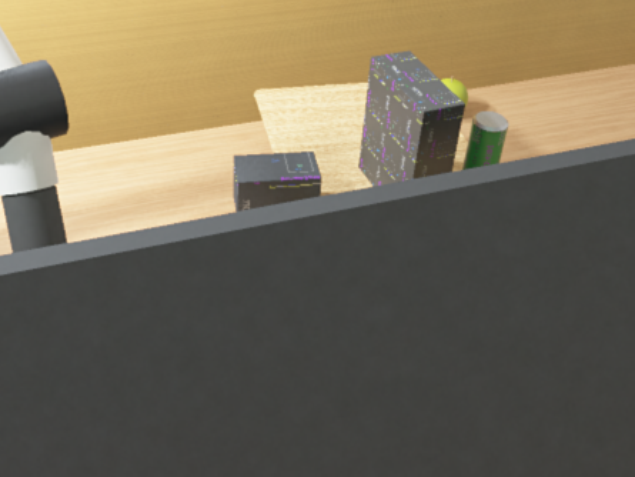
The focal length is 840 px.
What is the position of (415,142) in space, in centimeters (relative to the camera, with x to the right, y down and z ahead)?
(13.6, -13.3, 115.7)

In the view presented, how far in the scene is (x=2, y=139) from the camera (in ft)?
2.236

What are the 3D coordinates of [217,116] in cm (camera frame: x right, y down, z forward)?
(-21.5, -26.3, 179.4)

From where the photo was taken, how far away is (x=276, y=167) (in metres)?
1.214

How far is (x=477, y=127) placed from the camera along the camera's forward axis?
1.233 metres

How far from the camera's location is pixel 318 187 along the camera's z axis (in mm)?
1214

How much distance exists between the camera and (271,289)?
0.658 meters

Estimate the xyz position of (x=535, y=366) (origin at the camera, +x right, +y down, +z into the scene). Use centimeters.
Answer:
(22.2, 12.9, 87.2)

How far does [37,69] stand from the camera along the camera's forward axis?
2.277 feet

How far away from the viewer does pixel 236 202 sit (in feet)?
4.046

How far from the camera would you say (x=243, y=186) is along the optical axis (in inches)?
46.77

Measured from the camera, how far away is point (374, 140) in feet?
4.189
